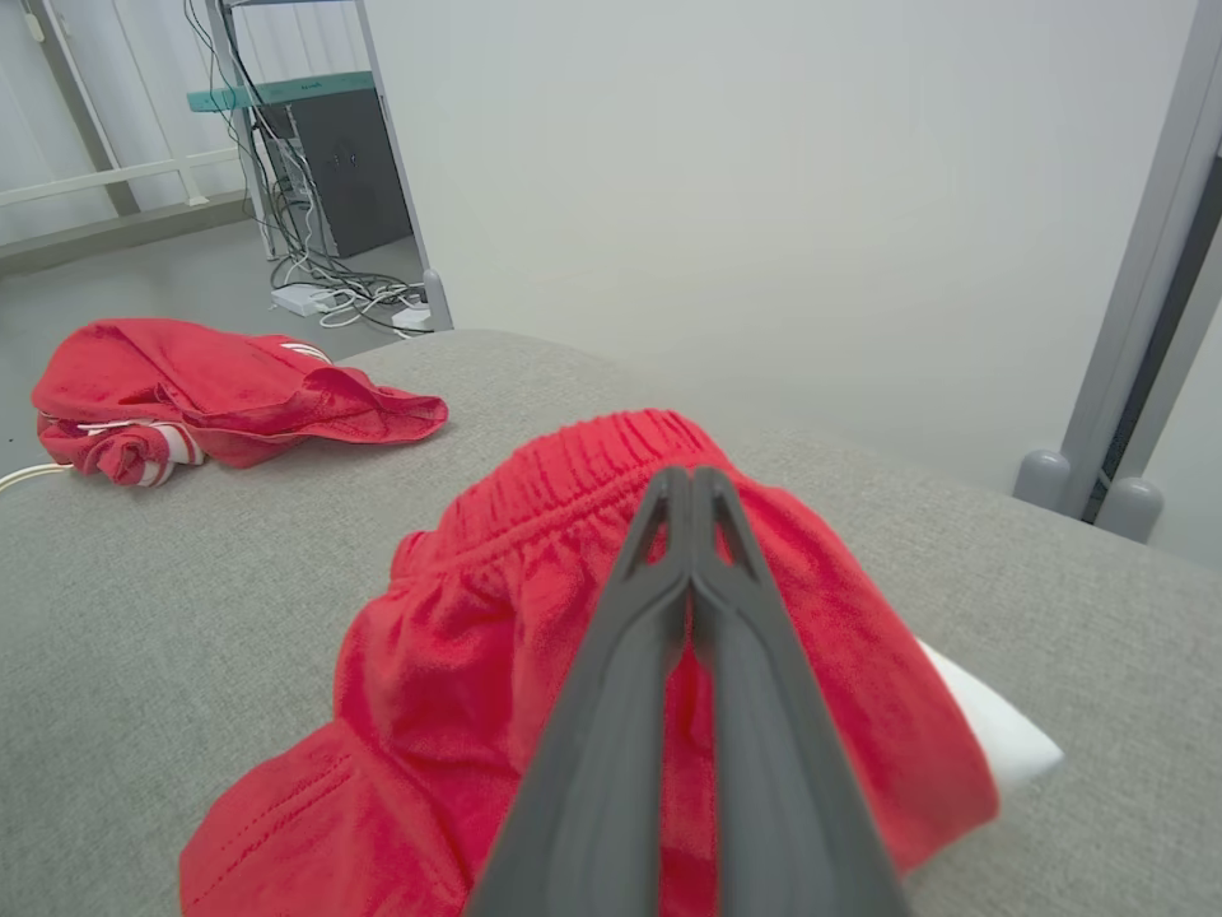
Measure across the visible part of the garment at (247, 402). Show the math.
Physical size ≈ 22.8 cm
Opposite edges: (33, 402), (443, 402)
Apparent size = 443 - 33 = 410 px
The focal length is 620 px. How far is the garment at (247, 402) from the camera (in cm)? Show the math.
Distance from the camera = focal length · physical size / apparent size = 620 · 22.8 / 410 = 34.5 cm
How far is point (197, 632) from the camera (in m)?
0.240
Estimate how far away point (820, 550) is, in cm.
11.6
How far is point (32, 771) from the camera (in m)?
0.195
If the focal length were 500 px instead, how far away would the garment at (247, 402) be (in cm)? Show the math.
Distance from the camera = focal length · physical size / apparent size = 500 · 22.8 / 410 = 27.8 cm
